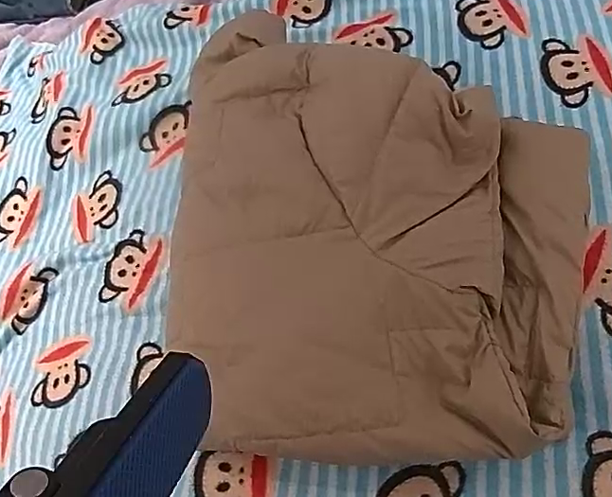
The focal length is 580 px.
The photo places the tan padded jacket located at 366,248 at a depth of 36 centimeters.
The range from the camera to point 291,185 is 39 centimeters.
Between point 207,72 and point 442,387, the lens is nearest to point 442,387.
